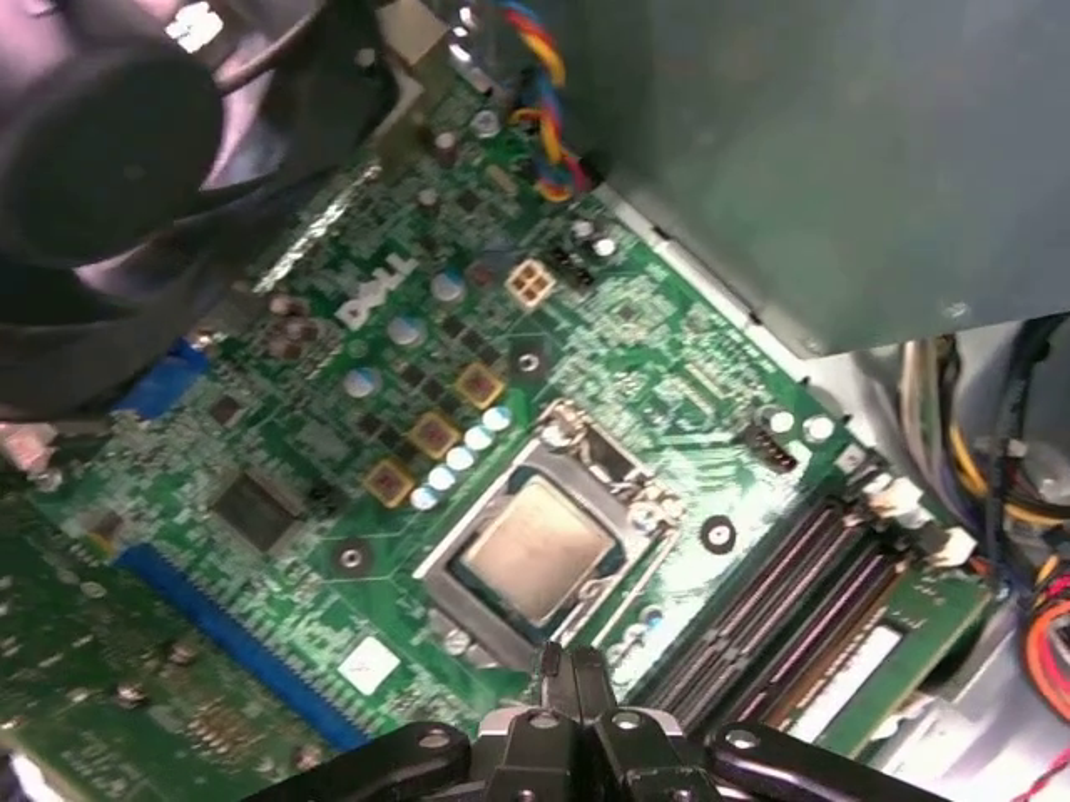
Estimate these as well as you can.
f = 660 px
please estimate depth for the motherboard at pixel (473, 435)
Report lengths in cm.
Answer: About 18.5 cm from the camera.
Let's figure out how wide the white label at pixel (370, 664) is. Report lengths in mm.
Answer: roughly 14 mm
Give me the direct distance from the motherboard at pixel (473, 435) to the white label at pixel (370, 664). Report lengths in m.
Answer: It comes to 0.073 m.
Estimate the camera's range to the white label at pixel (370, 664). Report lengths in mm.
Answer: Around 190 mm.
